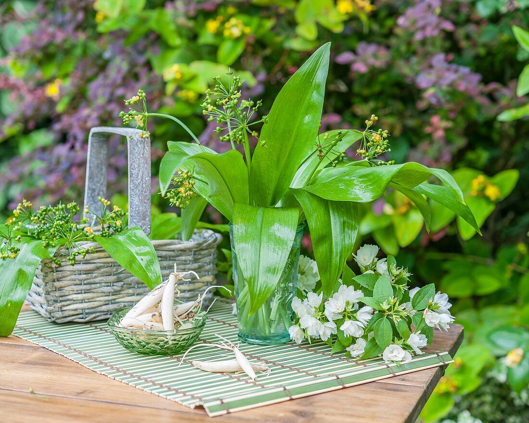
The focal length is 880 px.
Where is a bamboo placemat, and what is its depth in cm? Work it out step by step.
Position in the image: (216, 386)
Opposite edges: (13, 332), (451, 361)
Span in the image = sqrt((451 - 13)^2 + (361 - 332)^2) = 439 px
Physical span: about 44.7 cm
Distance = focal length * physical span / span in the image = 880 * 44.7 / 439 = 89.6 cm
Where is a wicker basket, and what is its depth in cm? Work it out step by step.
Position in the image: (101, 268)
Opposite edges: (61, 322), (148, 140)
Span in the image = sqrt((148 - 61)^2 + (322 - 140)^2) = 202 px
Physical span: about 23.9 cm
Distance = focal length * physical span / span in the image = 880 * 23.9 / 202 = 104.1 cm
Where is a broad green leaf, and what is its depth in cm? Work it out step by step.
Position in the image: (289, 130)
Opposite edges: (259, 205), (327, 43)
Span in the image = sqrt((327 - 259)^2 + (205 - 43)^2) = 176 px
Physical span: about 18.8 cm
Distance = focal length * physical span / span in the image = 880 * 18.8 / 176 = 94.0 cm
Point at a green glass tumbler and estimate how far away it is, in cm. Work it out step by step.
Position in the image: (273, 306)
Opposite edges: (257, 343), (301, 223)
Span in the image = sqrt((301 - 257)^2 + (343 - 223)^2) = 128 px
Physical span: about 14.1 cm
Distance = focal length * physical span / span in the image = 880 * 14.1 / 128 = 96.9 cm
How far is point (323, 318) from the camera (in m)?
0.935
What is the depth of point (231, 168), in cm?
91.9
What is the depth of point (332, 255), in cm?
89.7
